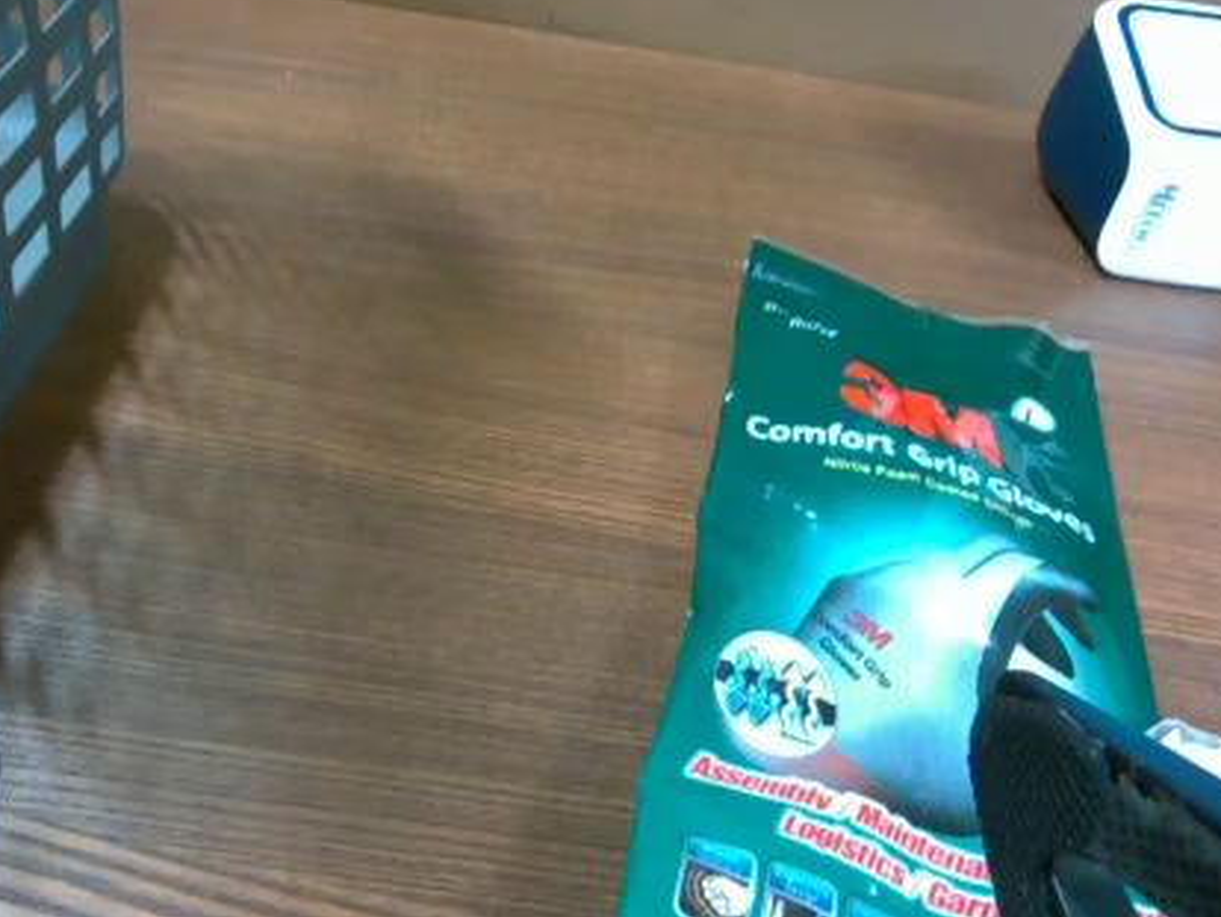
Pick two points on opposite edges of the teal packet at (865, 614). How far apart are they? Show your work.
True span ≈ 13.1 cm
Edge pixels: (697, 580), (1148, 672)
Apparent span = √((1148 − 697)² + (672 − 580)²) = 460 px
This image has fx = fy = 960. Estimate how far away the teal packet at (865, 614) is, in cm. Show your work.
Distance from the camera = focal length × true span / apparent span = 960 × 13.1 / 460 = 27.3 cm
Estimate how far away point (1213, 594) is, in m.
0.307
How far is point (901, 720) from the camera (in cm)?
23.8
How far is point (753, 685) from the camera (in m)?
0.241
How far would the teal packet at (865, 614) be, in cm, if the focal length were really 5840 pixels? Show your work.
Distance from the camera = focal length × true span / apparent span = 5840 × 13.1 / 460 = 166.3 cm
